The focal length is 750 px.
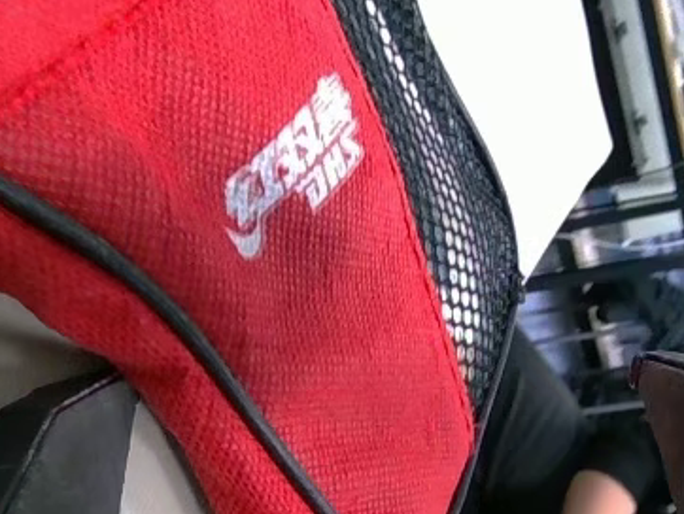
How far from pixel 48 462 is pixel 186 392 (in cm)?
2.7

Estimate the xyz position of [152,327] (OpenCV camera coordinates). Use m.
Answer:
(-0.022, 0.008, 0.086)

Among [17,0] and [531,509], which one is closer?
[17,0]

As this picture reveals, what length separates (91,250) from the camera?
0.077 m

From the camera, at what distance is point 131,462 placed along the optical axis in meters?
0.102

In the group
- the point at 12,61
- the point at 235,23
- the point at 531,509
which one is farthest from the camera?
the point at 531,509

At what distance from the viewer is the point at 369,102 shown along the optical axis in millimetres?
138

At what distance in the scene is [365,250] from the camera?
0.131 m

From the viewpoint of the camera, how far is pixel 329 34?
0.410 ft

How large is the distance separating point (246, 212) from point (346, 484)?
50 mm

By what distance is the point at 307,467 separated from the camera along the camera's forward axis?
0.112 meters

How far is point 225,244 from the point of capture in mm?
98

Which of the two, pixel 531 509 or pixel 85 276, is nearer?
pixel 85 276

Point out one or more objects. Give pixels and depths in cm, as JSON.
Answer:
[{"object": "logo pocket", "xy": [288, 186], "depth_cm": 11.1}]

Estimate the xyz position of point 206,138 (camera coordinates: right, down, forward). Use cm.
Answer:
(-1.7, -1.5, 9.6)

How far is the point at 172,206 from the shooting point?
8.9cm

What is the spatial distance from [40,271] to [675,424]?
3.15 inches
